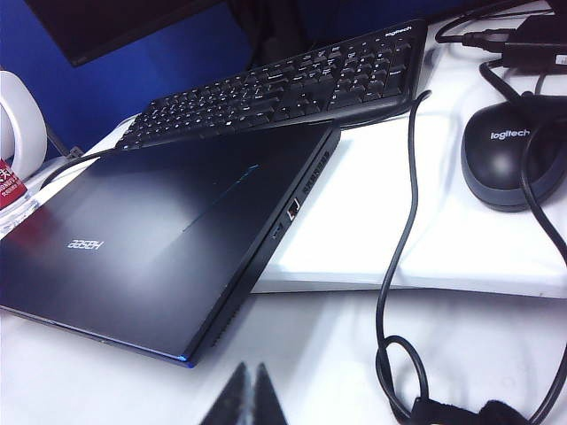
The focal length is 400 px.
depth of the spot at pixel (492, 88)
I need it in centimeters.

34.2

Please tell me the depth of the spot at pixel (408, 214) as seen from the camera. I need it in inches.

9.8

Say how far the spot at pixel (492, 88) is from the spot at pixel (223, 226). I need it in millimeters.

252

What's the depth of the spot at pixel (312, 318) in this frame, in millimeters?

300

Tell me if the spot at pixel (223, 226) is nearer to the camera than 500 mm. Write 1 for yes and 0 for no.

1

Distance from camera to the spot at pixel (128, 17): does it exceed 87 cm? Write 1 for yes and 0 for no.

0

